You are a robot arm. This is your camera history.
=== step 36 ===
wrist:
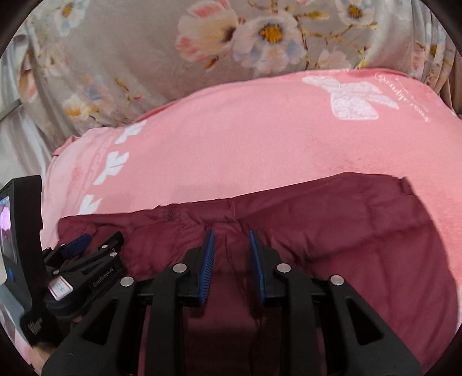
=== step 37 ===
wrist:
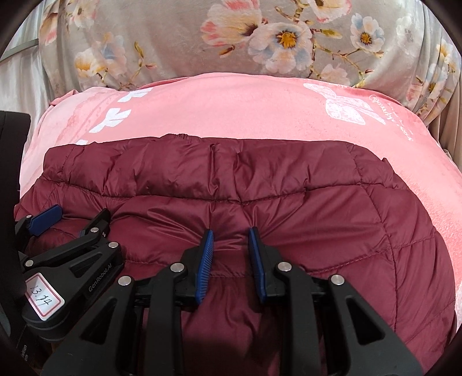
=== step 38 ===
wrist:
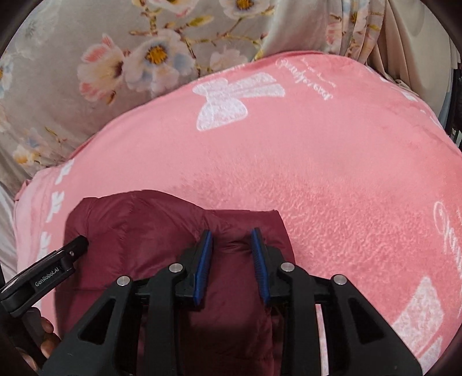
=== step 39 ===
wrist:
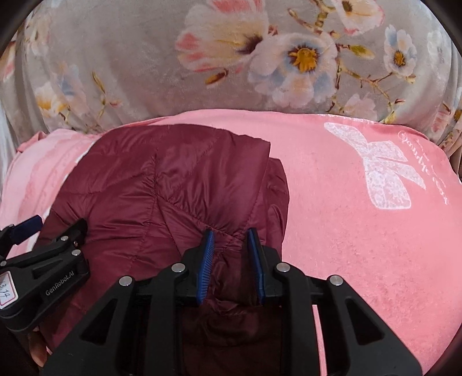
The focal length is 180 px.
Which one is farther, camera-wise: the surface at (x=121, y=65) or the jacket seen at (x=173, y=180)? surface at (x=121, y=65)
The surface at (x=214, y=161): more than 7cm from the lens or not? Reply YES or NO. YES
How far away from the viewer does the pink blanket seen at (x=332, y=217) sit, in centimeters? 17.9
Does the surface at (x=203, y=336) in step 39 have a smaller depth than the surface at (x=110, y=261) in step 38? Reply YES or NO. YES
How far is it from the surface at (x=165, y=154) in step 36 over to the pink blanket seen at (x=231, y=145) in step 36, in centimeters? 13.8
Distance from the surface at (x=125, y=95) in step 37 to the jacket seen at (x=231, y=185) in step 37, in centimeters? 52.6
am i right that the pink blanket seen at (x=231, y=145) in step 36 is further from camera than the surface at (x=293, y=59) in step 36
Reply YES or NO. NO
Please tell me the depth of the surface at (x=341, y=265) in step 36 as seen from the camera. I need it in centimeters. 8.7
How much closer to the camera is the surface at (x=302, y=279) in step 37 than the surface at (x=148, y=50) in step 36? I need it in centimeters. 26.6
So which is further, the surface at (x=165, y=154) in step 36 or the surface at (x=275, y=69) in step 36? surface at (x=275, y=69) in step 36
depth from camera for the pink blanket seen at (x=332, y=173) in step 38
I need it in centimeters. 19.2
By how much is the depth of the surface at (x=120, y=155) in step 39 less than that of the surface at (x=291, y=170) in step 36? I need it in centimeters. 5.3
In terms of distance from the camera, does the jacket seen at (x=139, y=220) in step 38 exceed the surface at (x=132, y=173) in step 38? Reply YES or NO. NO
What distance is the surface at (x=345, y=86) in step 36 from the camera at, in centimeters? 33.7
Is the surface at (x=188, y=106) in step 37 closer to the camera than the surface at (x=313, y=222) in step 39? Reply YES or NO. NO
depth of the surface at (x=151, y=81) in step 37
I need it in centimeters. 49.6
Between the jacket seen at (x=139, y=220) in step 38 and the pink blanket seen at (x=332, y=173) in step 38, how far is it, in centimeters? 21.4
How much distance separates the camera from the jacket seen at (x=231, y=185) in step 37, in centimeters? 13.2
